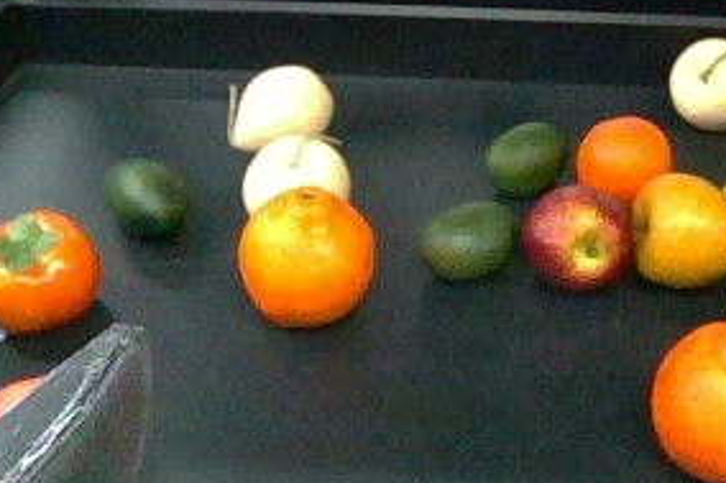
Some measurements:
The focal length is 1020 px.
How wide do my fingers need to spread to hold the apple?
~8.1cm
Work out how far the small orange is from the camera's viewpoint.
~81.7cm
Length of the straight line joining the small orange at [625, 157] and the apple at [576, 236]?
~10.4cm
